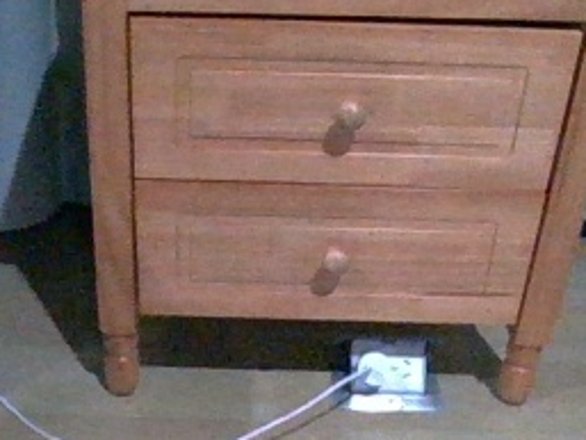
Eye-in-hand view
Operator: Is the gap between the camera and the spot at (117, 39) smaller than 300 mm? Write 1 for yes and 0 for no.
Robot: 0
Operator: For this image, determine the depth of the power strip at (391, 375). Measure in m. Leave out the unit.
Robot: 0.96
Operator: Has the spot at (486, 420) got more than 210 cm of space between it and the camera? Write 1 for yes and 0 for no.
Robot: 0
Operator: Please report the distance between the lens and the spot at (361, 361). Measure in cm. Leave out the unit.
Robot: 96
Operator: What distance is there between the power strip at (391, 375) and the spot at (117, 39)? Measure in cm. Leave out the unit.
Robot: 44
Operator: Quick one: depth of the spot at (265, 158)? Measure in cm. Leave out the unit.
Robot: 80
